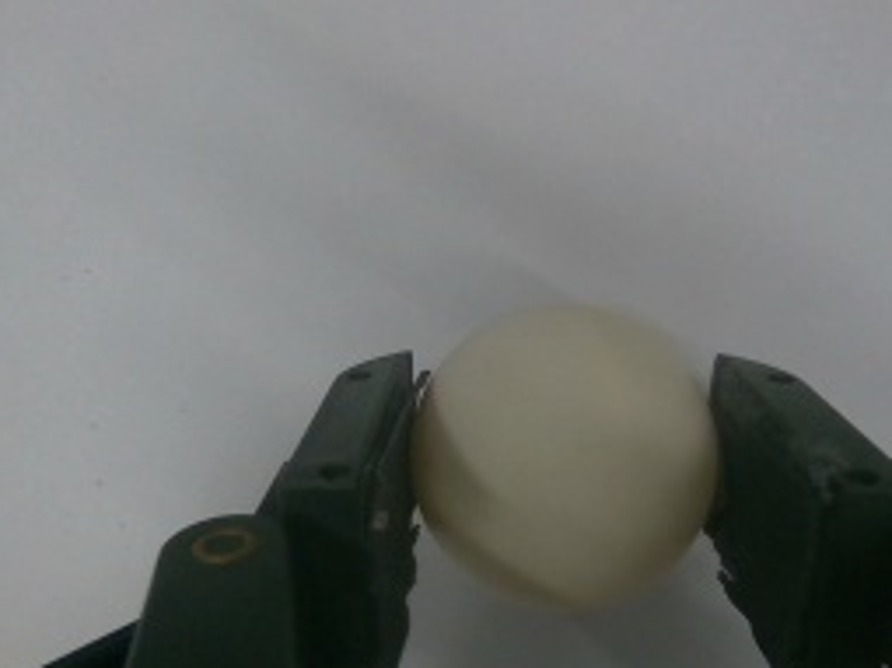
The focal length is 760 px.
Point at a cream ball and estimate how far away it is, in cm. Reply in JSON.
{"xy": [561, 459], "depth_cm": 8.8}
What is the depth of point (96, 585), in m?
0.13
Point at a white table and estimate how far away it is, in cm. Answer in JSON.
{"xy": [96, 169], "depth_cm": 15.6}
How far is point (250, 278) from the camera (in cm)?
15.1
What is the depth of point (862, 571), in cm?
7.3
